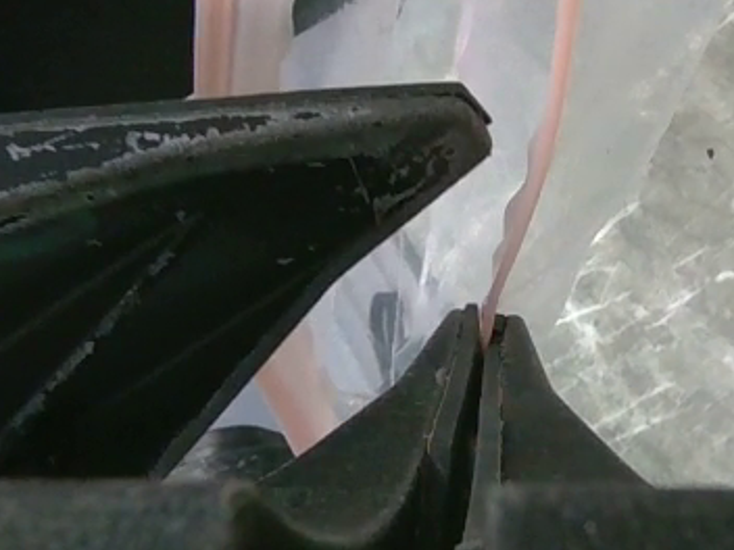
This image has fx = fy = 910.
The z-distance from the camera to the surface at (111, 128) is 9.7 cm.
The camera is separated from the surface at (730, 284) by 28.1 cm.
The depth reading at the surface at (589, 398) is 33.5 cm.
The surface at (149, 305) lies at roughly 11.7 cm from the camera.
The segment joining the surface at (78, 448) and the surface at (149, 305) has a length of 2.1 cm.
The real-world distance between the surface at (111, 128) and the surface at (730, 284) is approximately 23.4 cm.
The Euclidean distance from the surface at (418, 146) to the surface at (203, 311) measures 3.5 cm.
